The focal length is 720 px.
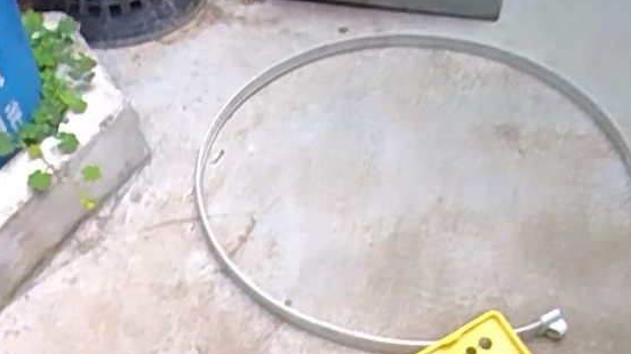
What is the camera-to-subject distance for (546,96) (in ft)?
2.46

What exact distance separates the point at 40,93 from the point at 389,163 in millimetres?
333

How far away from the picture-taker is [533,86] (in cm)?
77.2

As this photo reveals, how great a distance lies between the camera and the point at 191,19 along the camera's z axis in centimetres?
90.3

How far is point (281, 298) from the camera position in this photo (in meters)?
0.60

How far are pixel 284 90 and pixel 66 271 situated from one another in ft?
0.99

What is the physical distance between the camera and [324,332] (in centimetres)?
56.3

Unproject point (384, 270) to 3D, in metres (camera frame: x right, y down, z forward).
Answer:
(0.058, 0.078, 0.609)

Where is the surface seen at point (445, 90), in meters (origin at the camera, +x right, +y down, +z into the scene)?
(0.140, -0.093, 0.777)

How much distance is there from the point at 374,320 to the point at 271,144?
23.4 cm

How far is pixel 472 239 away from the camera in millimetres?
629

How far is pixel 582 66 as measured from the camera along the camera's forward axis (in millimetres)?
782

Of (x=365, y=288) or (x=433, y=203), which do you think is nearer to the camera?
(x=365, y=288)

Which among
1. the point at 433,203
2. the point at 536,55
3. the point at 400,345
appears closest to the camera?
the point at 400,345

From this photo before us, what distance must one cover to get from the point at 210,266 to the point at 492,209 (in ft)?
0.84

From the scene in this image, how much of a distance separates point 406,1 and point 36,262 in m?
0.53

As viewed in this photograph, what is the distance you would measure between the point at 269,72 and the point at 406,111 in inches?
6.54

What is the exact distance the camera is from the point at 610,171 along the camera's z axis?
2.174ft

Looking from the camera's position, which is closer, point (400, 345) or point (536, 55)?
point (400, 345)

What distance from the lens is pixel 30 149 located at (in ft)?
2.06

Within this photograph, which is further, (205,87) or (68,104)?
(205,87)

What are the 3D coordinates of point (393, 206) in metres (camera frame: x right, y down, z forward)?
(0.071, 0.027, 0.659)

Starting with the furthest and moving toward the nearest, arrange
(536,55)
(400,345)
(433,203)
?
(536,55) → (433,203) → (400,345)
